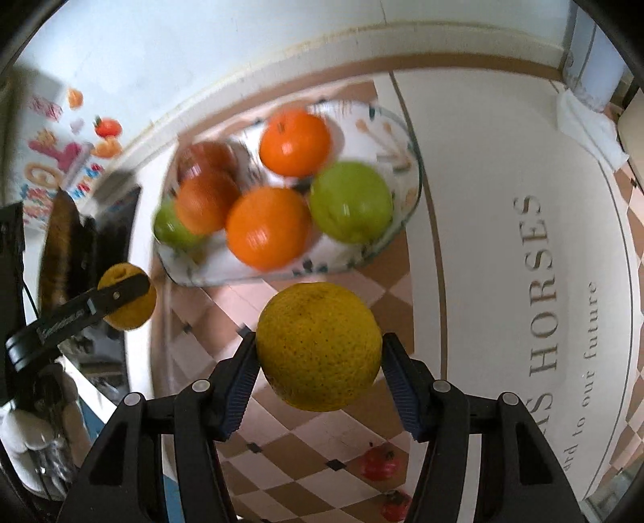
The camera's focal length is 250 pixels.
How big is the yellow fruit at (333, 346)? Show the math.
Actual size ≈ 5.1 cm
Endpoints: (256, 346), (381, 346)
Size in pixels = 381 − 256 = 125 px
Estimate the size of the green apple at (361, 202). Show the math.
Actual size ≈ 5.1 cm
Endpoints: (309, 202), (392, 202)
Size in pixels = 392 − 309 = 83 px
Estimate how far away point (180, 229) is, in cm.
19.6
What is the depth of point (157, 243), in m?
0.24
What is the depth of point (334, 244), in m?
0.18
